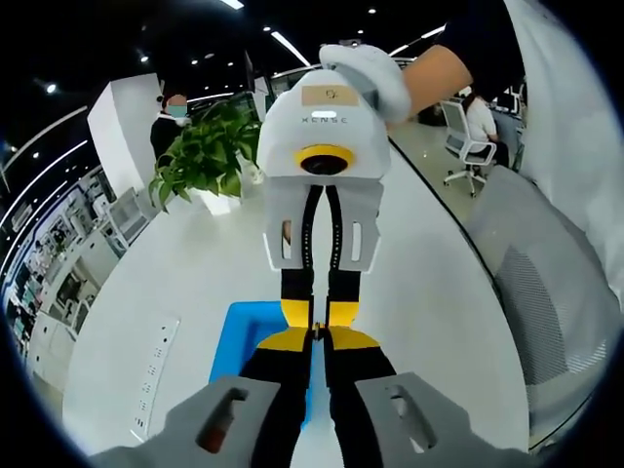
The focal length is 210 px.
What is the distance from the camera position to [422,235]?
1.213ft

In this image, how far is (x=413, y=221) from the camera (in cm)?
40.7

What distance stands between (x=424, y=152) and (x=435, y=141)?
2.468 feet

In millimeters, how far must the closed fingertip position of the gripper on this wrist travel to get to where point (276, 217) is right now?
81

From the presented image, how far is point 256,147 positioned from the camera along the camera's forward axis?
53.1 centimetres

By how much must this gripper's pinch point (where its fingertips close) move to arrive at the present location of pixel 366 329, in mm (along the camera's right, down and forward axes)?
(65, 71, 142)

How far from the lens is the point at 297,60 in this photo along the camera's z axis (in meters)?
4.04

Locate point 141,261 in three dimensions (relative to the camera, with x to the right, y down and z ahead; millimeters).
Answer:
(-610, 93, 524)

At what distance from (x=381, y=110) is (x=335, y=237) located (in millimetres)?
88

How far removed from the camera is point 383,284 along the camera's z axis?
308 millimetres

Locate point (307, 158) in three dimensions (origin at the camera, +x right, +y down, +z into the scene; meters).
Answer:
(-0.004, -0.035, 0.089)

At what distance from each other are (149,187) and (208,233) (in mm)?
241

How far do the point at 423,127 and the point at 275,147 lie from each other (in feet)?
17.56

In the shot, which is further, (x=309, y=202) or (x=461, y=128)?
(x=461, y=128)

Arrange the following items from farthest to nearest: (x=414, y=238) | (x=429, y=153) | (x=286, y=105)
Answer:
(x=429, y=153)
(x=414, y=238)
(x=286, y=105)

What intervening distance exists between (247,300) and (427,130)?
16.307 feet

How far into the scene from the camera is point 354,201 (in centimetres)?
13.8

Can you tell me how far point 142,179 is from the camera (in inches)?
78.23

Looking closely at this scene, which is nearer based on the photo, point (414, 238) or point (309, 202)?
point (309, 202)

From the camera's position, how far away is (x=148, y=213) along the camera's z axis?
1.90 metres

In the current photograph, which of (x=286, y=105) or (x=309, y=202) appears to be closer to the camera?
(x=286, y=105)

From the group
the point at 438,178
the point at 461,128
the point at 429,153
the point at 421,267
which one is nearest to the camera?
the point at 421,267

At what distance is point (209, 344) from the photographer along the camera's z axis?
0.892 feet

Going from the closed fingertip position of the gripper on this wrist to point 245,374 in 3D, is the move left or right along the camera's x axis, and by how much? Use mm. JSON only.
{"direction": "left", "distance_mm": 29}

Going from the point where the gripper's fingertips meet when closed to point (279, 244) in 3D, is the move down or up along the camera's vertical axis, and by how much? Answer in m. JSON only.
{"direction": "up", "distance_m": 0.052}

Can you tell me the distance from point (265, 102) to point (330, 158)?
1.87 metres

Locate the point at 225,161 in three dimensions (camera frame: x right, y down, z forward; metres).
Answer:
(-0.209, -0.170, 0.420)
